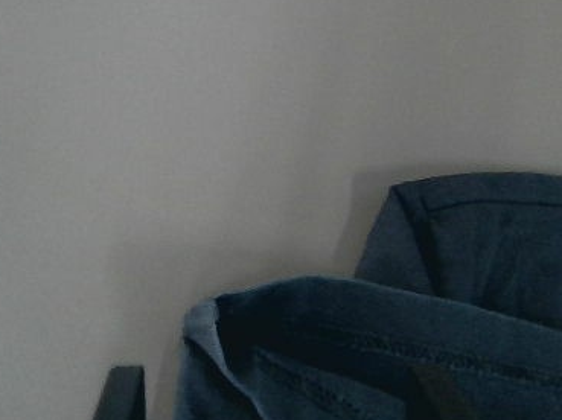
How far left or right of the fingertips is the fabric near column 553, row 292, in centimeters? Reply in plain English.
Seen from the wrist camera, the fabric near column 553, row 292 is offset from the fingertips by 11.2 cm right.
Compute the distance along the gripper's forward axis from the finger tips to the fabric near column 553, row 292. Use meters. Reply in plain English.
Depth-wise, along the approach, the fabric near column 553, row 292 lies in front of the fingers by 0.106 m.
